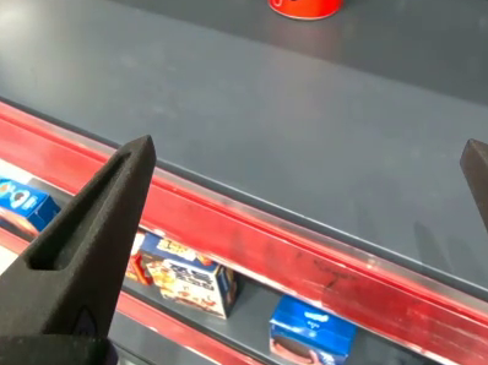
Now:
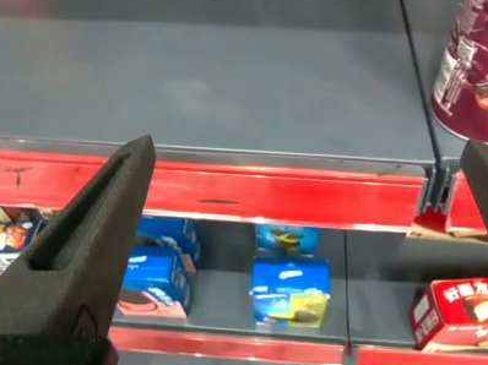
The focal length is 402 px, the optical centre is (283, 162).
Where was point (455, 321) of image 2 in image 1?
out of view
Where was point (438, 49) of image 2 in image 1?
out of view
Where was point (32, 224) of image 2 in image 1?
hidden
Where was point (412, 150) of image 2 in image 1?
out of view
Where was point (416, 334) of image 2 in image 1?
out of view
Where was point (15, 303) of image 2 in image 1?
on the gripper
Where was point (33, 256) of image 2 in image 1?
on the gripper
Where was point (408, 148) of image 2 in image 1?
out of view
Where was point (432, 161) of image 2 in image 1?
out of view
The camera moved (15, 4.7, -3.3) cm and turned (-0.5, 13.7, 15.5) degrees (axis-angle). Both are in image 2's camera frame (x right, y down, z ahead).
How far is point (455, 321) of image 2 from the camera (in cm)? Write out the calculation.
In image 1: out of view, so can't triangulate
Estimated depth ≈ 45.6 cm
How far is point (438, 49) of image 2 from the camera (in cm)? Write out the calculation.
In image 1: out of view, so can't triangulate
Estimated depth ≈ 30.3 cm
